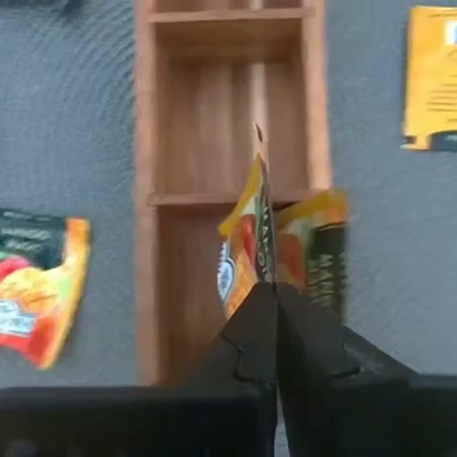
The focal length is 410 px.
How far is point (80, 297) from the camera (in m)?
0.210
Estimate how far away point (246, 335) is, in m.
0.074
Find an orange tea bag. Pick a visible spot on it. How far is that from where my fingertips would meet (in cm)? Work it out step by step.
Where the fingertips would meet: pixel (273, 301), depth: about 10.9 cm
Orange tea bag: pixel (22, 258), depth: about 21.0 cm
Ahead = object depth - fingertip depth = 21.0 - 10.9 = 10.1 cm
Right of the fingertips: about -11.9 cm
Down from the fingertips: about -0.5 cm
Distance = sqrt(ahead^2 + right^2 + down^2) = sqrt(10.1^2 + (-11.9)^2 + (-0.5)^2) = 15.6 cm
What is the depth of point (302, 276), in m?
0.146
